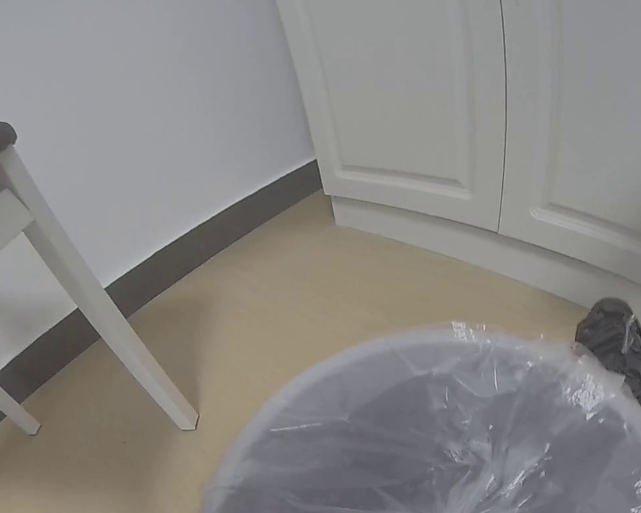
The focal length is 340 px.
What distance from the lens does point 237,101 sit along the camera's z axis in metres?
0.82

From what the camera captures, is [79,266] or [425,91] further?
[425,91]

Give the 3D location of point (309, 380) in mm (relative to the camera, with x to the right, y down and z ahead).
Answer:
(-5, 68, 180)

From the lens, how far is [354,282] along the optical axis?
2.166 feet

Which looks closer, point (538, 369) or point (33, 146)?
point (538, 369)

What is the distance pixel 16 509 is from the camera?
31.9cm

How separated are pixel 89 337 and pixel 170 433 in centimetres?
38.4

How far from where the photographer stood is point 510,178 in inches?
19.86

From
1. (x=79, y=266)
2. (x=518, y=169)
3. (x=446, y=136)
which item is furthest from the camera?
(x=446, y=136)

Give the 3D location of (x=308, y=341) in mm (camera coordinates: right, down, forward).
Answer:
(-18, 136, 545)

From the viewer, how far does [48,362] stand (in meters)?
0.58

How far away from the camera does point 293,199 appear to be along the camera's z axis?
1024 mm

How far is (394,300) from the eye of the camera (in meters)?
0.60

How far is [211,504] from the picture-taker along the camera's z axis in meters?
0.12

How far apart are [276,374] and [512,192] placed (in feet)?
1.52

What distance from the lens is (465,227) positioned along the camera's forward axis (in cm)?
61.4

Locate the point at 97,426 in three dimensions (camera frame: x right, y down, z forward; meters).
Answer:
(-0.381, 0.271, 0.453)

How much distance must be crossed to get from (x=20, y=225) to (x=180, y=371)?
0.39 meters

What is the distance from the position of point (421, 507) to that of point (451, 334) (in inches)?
4.08

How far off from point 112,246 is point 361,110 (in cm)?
56.8

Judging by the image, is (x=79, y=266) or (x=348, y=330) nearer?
(x=79, y=266)

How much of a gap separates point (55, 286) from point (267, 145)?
2.038 feet

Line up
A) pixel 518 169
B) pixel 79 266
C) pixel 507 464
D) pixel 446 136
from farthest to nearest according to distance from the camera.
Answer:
1. pixel 446 136
2. pixel 518 169
3. pixel 79 266
4. pixel 507 464
